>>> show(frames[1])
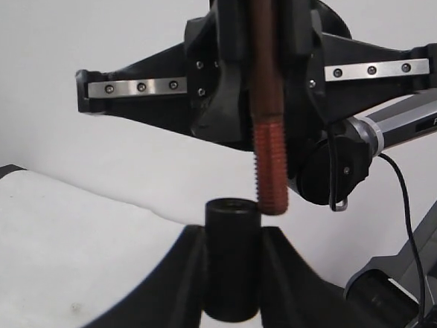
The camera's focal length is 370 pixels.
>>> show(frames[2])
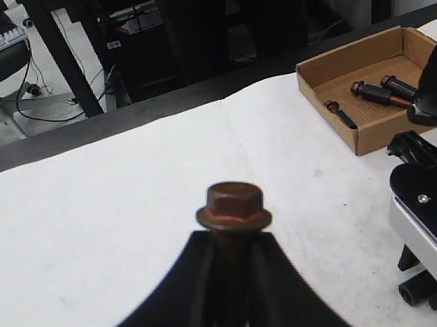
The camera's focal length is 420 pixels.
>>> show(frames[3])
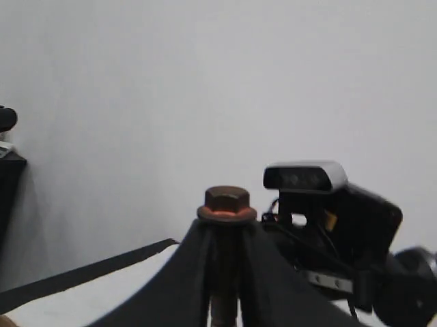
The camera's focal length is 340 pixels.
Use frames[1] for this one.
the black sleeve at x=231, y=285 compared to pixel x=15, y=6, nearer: the black sleeve at x=231, y=285
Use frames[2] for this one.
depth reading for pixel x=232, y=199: 11 centimetres
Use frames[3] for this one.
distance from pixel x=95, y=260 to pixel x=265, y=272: 117 centimetres
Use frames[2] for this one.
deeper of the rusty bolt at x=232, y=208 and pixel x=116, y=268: pixel x=116, y=268
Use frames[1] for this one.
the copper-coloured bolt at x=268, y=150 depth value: 10 centimetres
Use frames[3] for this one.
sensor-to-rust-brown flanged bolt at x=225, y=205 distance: 11 centimetres
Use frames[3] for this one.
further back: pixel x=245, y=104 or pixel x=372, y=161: pixel x=245, y=104
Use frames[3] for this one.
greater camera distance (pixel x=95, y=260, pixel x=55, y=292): pixel x=95, y=260
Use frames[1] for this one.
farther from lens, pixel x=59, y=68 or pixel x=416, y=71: pixel x=59, y=68
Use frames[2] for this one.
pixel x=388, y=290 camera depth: 34 centimetres
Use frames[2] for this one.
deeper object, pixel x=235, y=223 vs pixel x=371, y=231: pixel x=371, y=231
